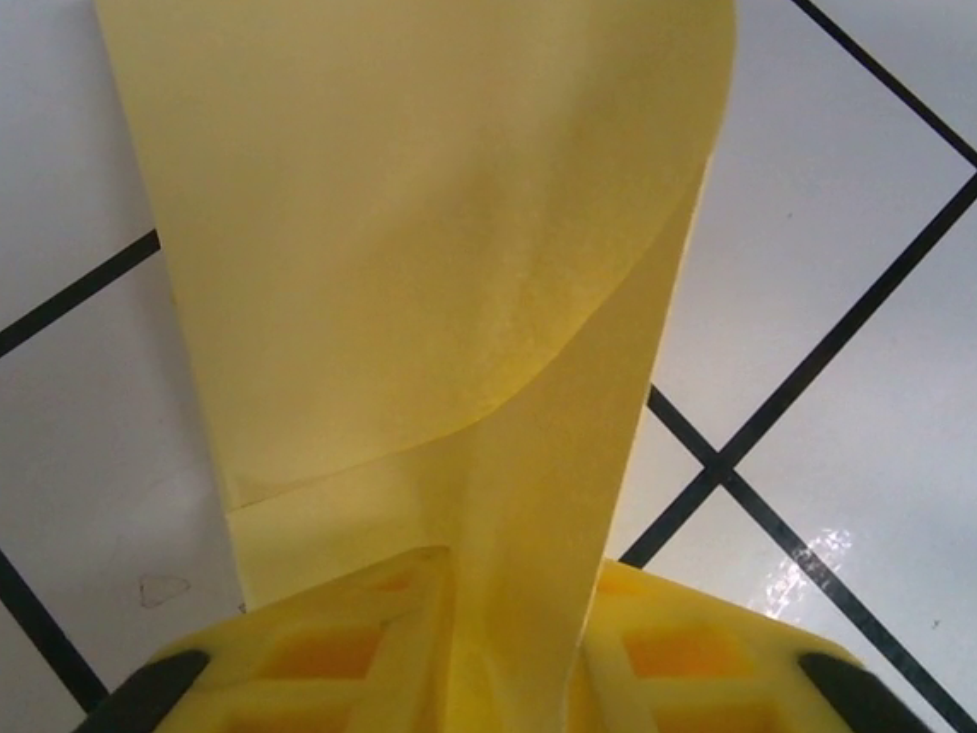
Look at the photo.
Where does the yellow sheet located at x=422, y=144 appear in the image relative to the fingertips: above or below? above
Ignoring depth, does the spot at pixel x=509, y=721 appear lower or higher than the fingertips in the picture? lower
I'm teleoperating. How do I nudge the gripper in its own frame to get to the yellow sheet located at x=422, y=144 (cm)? left: 1.5 cm, up: 4.8 cm and forward: 6.4 cm
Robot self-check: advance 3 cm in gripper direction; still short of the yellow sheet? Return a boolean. true
